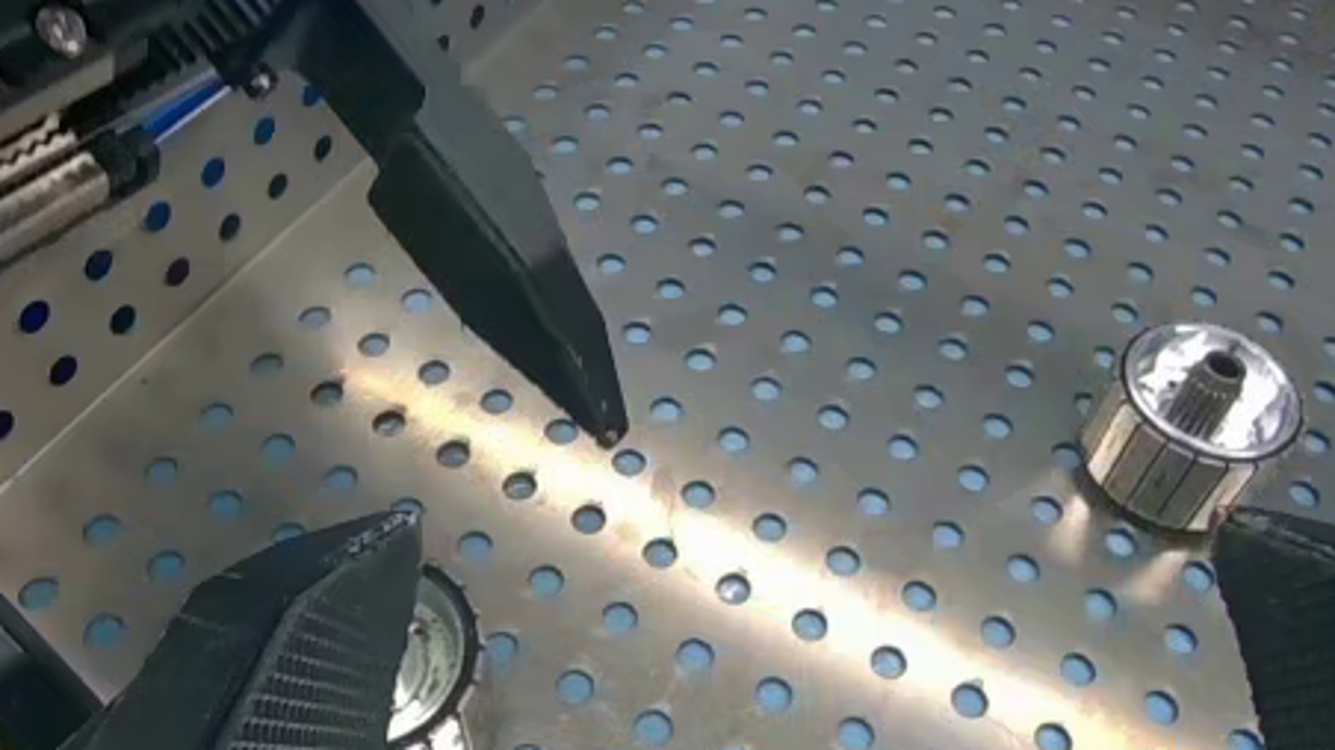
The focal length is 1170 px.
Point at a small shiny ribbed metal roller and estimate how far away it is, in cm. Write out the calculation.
Pixel: (1200, 408)
Edges: (1108, 496), (1258, 346)
Apparent span = sqrt((1258 - 1108)^2 + (496 - 346)^2) = 212 px
Physical span: about 4.7 cm
Depth = focal length * physical span / apparent span = 1170 * 4.7 / 212 = 25.9 cm
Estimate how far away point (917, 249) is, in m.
0.31
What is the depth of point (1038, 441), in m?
0.28
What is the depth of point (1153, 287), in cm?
30.9
